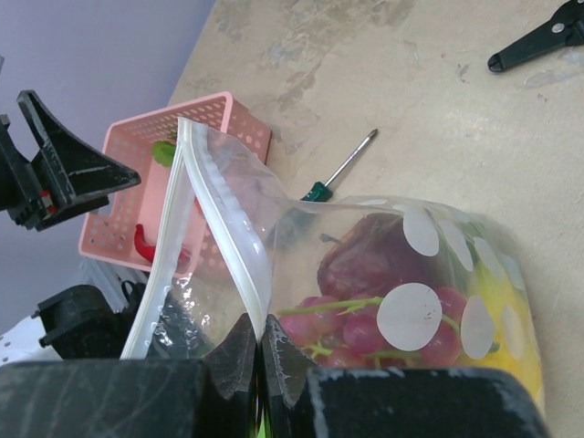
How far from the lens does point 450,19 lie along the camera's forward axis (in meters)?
0.39

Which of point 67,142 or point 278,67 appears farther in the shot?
point 278,67

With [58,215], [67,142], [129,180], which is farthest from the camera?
[58,215]

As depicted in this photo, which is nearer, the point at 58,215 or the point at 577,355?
the point at 577,355

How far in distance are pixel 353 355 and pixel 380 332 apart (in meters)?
0.02

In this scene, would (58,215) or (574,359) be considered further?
(58,215)

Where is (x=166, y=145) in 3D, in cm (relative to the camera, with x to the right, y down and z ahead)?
(-19.0, -11.0, 58.6)

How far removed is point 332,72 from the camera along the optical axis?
461 millimetres

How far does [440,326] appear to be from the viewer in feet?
0.64

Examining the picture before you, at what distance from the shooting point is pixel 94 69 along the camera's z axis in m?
0.60

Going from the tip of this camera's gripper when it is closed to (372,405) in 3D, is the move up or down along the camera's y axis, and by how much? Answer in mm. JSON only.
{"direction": "up", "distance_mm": 23}

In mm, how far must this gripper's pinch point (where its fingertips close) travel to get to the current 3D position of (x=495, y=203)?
250

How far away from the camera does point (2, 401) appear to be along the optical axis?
30 mm

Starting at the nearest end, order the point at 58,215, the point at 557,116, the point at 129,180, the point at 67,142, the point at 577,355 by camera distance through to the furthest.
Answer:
1. the point at 577,355
2. the point at 557,116
3. the point at 67,142
4. the point at 129,180
5. the point at 58,215

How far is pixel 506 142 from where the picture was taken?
32.7cm

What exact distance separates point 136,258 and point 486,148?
513 mm

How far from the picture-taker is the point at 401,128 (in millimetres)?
388

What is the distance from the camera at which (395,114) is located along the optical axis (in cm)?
39.5

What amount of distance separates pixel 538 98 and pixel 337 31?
241mm

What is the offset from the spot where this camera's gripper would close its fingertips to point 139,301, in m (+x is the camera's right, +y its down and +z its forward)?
(-0.216, 0.085, 0.428)

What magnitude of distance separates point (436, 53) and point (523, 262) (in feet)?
0.69

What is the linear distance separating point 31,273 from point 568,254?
75.5 cm

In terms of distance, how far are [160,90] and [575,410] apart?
0.69 meters

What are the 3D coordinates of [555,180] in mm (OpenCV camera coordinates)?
(191, -28, 300)

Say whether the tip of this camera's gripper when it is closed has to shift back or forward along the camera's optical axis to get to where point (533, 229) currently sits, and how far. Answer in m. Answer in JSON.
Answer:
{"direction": "forward", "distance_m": 0.155}

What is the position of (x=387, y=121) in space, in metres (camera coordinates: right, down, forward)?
(0.093, -0.096, 0.399)

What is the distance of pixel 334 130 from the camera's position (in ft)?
1.44
